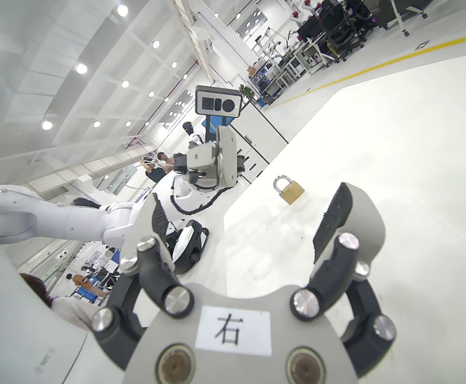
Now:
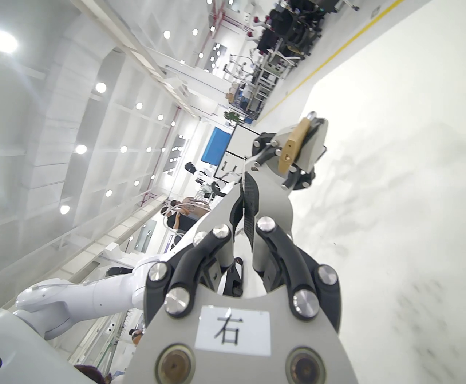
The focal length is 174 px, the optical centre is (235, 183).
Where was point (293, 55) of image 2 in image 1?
[329, 54]
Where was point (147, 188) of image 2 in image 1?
[137, 133]
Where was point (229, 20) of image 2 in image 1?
out of view
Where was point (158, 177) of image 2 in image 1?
[152, 125]
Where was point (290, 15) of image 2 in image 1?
[342, 13]
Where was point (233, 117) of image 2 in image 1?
[248, 93]
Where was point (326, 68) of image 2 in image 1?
[354, 80]
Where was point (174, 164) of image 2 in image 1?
[173, 119]
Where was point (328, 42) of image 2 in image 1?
[367, 55]
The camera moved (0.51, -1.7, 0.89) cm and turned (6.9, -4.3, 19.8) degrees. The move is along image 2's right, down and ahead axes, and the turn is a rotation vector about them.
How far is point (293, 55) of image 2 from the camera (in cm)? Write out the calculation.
In image 1: (329, 54)
Lens distortion: too large to triangulate
Estimated depth ≈ 404.2 cm
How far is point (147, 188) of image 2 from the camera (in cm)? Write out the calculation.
In image 1: (137, 133)
Lens distortion: small
Corrected for the turn = (137, 133) rotated by (-6.9, 4.3, -19.8) degrees = (148, 188)
Parallax in x = 148 − 147 = 1 px, too small to triangulate
Estimated depth ≈ 636.4 cm
